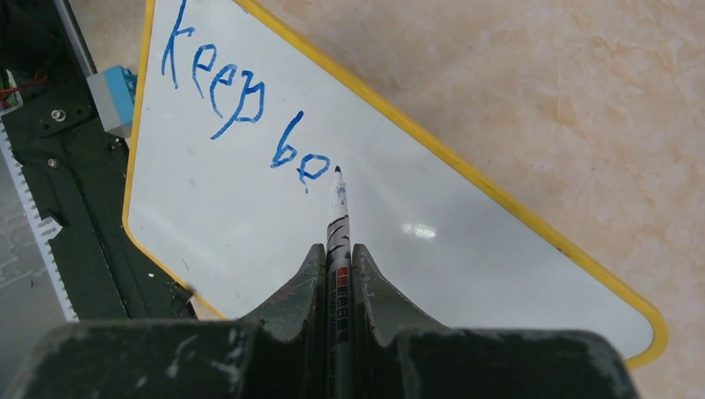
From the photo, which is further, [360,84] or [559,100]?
[559,100]

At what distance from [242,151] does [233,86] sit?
4.3 centimetres

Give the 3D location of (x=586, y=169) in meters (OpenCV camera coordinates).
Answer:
(0.252, -0.035, 0.384)

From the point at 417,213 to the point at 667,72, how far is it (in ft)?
1.258

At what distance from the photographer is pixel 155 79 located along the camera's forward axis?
0.246m

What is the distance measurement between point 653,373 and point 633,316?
0.902 ft

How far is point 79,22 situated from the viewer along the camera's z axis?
417mm

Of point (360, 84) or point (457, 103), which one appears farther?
point (457, 103)

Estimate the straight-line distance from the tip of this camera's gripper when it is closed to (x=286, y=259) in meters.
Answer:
0.137

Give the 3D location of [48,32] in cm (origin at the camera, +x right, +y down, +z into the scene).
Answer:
(-34.3, -19.2, 40.0)

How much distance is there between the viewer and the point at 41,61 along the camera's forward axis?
0.391 metres

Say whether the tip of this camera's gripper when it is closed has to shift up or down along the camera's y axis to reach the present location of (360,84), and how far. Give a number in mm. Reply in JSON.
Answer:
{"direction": "up", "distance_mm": 82}

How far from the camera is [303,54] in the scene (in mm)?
192

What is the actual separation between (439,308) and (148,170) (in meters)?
0.253

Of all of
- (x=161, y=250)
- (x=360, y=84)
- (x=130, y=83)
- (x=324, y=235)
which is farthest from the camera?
(x=130, y=83)

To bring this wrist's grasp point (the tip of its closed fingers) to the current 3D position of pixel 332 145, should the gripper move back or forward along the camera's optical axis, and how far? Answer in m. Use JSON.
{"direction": "forward", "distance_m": 0.062}

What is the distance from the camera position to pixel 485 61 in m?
0.395

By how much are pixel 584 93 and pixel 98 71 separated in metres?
0.550

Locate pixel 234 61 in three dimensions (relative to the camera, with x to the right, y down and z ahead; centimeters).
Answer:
(-7.1, -8.4, 21.3)

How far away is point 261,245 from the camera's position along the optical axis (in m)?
0.280

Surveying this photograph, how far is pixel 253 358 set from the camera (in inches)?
1.28

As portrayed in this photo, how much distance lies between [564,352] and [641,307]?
0.648ft

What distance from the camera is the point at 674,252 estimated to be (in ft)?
1.232

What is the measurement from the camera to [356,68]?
15.73 inches

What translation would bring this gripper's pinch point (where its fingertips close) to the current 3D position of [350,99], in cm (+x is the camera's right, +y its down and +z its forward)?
(0.2, -7.6, 4.5)

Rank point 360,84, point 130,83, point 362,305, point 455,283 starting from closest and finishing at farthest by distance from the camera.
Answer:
point 362,305
point 360,84
point 455,283
point 130,83

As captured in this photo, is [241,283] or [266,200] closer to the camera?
[266,200]
